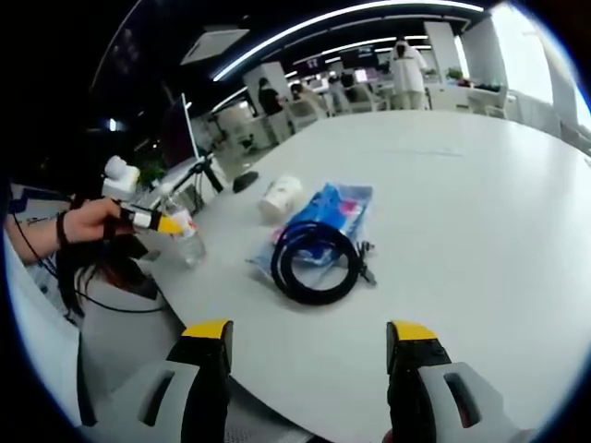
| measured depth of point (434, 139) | 44.3 cm |
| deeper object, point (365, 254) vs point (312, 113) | Point (312, 113) |
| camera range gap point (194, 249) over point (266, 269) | 8.7 cm |
